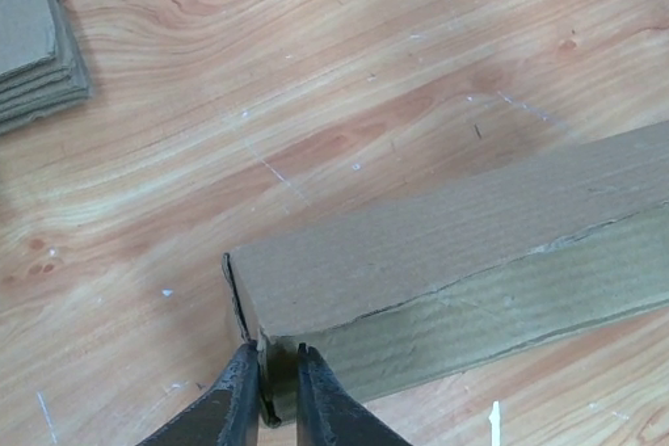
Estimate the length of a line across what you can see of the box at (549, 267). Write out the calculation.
Actual size ≈ 5.5 cm
Endpoints: (518, 163), (570, 334)
Size in the image = √((570 − 518)² + (334 − 163)²) = 179 px
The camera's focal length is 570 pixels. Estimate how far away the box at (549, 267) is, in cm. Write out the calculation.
Distance = focal length × actual size ÷ size in the image = 570 × 5.5 ÷ 179 = 17.5 cm
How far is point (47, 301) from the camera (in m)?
0.238
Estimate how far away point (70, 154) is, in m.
0.247
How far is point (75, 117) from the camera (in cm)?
24.9
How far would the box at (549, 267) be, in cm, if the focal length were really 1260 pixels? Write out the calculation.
Distance = focal length × actual size ÷ size in the image = 1260 × 5.5 ÷ 179 = 38.7 cm
